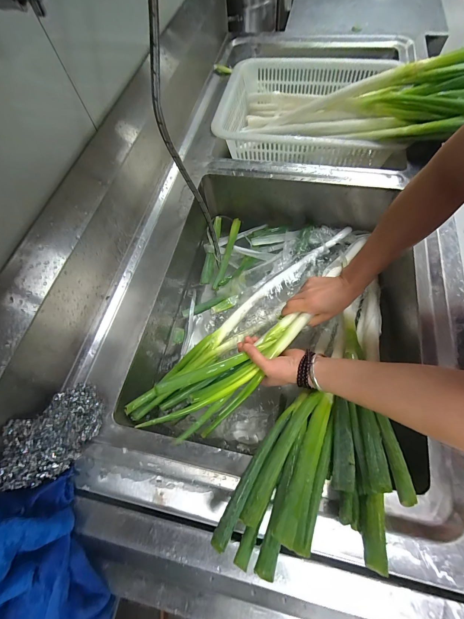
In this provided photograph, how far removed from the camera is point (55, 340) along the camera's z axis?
365 millimetres

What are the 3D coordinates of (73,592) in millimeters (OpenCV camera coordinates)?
(-163, 291, 276)

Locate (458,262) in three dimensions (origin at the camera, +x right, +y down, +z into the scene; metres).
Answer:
(0.365, -0.076, 0.415)

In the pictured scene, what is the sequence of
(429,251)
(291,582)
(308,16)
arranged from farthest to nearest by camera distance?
1. (308,16)
2. (429,251)
3. (291,582)

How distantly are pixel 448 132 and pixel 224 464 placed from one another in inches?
26.95

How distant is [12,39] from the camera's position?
311 millimetres

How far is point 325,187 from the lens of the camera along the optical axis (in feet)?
1.772

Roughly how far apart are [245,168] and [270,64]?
17.42 inches

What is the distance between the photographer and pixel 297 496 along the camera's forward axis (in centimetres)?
27.1

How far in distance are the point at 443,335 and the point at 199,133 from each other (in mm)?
642

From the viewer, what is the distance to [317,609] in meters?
0.261

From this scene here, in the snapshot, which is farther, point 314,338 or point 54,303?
point 314,338

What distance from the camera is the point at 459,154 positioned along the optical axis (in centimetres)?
31.4

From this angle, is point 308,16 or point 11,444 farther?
point 308,16

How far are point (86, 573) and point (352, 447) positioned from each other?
0.327m

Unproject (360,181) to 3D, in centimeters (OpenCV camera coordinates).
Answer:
(25.4, -25.1, 51.6)

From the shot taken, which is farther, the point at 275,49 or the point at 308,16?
the point at 308,16

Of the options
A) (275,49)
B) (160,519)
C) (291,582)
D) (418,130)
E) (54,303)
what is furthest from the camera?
(275,49)

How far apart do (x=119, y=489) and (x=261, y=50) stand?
3.651 feet

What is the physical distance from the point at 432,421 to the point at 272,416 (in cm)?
24.1

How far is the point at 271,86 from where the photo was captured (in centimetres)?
78.5

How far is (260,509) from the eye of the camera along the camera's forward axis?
278 mm

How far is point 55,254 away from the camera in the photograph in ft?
1.159
